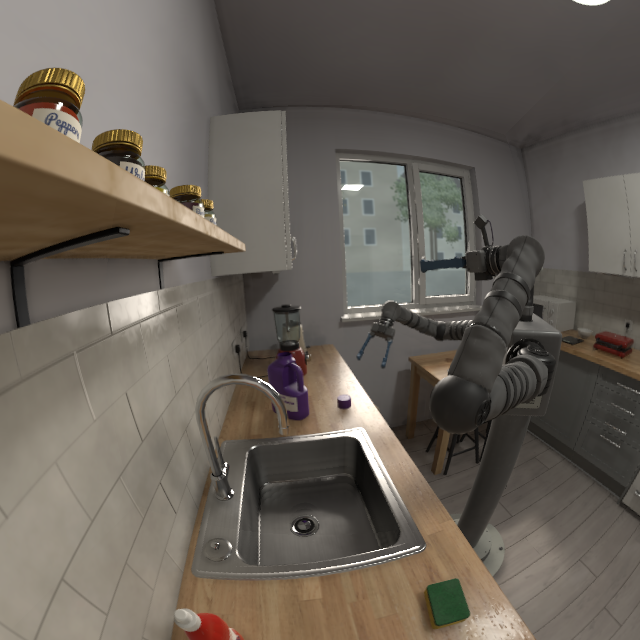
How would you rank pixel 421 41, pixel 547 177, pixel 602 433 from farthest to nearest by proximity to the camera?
pixel 547 177
pixel 602 433
pixel 421 41

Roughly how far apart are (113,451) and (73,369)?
0.465 ft

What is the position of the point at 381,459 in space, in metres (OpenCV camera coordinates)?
(0.187, 0.424, 0.745)

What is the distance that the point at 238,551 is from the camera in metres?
0.438

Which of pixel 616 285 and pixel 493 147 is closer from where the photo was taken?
pixel 616 285

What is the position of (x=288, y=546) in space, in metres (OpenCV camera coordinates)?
(-0.090, 0.644, 0.590)

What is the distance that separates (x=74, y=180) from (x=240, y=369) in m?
1.420

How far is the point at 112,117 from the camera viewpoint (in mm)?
279

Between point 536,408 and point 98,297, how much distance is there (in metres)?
1.077

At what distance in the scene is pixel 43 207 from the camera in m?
0.078

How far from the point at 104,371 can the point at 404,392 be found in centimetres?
232.6

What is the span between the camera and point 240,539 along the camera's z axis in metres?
0.480

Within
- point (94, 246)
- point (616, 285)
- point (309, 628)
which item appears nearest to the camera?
point (94, 246)

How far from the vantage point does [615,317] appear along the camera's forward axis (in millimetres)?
1309

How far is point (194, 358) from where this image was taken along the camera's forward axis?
75.1cm

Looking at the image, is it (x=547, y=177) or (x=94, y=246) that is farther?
(x=547, y=177)

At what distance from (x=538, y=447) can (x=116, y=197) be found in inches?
107.81

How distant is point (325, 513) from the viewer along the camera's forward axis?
0.718 m

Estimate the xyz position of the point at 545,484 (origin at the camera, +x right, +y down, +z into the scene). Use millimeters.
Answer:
(1615, 1178, 1234)

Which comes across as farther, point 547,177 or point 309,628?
point 547,177

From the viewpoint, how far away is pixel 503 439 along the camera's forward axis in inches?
29.90

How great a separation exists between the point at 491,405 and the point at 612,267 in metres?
2.054

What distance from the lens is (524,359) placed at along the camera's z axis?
0.494m
